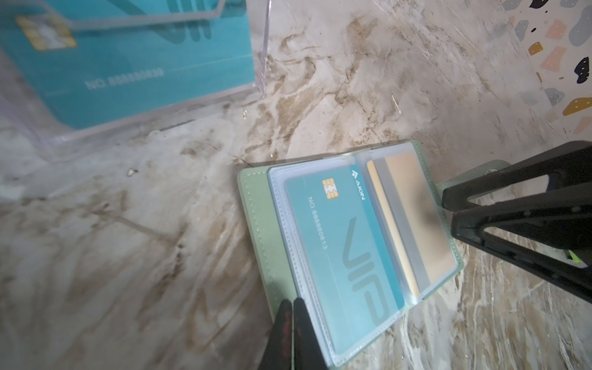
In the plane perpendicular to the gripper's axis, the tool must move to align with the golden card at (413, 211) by 9 centimeters right and 1 centimeter up.
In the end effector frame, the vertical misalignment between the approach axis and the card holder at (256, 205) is 4 centimeters up.
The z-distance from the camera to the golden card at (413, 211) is 15 centimeters.
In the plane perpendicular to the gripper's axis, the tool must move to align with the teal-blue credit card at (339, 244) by 3 centimeters right and 1 centimeter up.
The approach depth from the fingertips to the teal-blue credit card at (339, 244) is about 3 centimeters.
